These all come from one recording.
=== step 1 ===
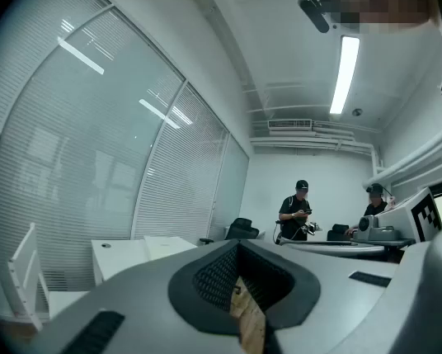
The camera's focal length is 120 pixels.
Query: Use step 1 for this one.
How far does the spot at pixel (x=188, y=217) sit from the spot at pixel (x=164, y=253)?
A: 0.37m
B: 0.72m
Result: B
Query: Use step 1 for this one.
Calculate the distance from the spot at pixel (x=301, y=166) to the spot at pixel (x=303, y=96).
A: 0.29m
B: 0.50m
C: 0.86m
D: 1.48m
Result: D
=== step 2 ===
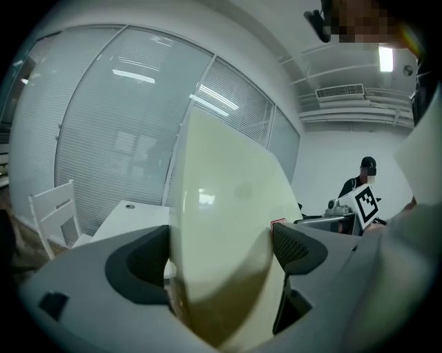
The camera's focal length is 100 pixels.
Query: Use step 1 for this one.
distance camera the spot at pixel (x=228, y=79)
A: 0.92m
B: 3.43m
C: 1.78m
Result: C
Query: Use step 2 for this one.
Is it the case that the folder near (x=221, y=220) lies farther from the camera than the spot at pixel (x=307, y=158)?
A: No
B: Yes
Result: A
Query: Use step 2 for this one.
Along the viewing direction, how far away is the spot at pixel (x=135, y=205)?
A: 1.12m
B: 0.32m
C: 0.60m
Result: C
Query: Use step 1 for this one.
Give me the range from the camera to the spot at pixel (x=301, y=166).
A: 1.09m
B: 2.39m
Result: B
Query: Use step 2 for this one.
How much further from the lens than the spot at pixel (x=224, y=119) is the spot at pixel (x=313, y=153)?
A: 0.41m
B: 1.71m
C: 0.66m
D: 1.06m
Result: C
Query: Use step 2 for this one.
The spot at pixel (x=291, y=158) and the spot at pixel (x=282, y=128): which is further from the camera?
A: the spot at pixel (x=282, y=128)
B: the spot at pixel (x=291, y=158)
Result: B
